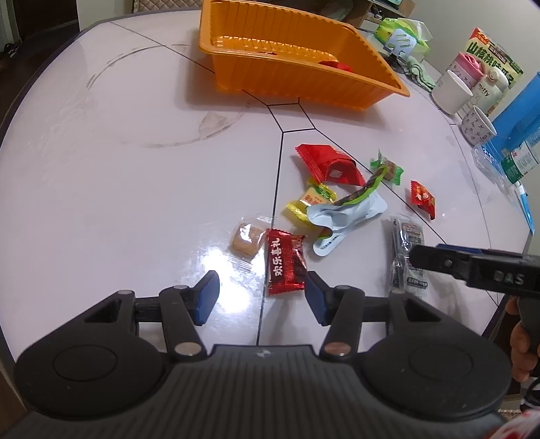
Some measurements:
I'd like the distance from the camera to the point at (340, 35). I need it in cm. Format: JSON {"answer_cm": 36.3}
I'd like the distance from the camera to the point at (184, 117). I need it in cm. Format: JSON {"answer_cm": 24.2}
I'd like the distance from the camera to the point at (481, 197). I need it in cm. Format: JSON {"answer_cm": 35.7}
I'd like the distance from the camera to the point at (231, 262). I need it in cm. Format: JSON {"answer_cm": 19.5}
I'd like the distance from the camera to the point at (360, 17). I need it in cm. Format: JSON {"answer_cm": 92.3}
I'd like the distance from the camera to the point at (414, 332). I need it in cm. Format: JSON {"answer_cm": 6.2}
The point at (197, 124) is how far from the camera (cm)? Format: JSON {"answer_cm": 24.3}
